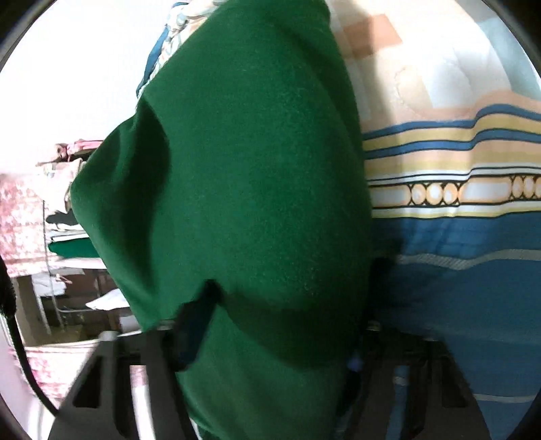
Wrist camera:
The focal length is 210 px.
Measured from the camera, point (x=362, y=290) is 6.8 cm away.
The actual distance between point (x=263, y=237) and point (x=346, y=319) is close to 4.3 cm.
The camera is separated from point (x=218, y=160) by 7.2 cm.
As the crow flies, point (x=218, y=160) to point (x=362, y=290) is 7.0 cm.
